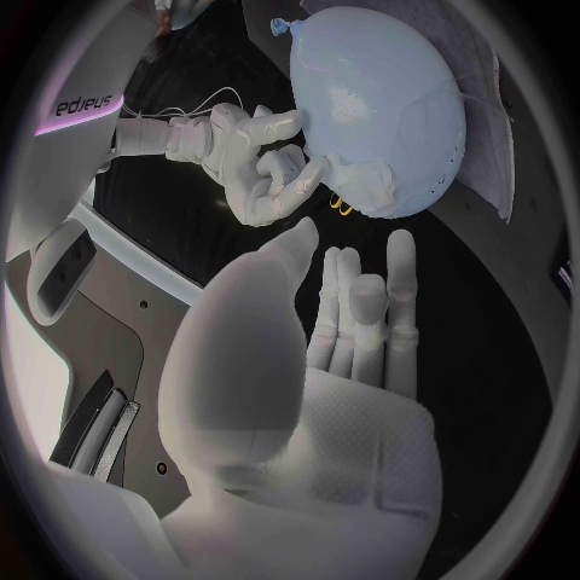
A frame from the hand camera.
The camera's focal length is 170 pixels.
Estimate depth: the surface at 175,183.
0.95m
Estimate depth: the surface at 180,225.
1.14m
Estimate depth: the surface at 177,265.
1.34m
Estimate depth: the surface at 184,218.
1.12m
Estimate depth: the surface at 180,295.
1.32m
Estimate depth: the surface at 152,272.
1.20m
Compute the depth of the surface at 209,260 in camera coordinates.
1.35m
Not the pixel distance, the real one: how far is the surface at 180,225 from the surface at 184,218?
0.07m
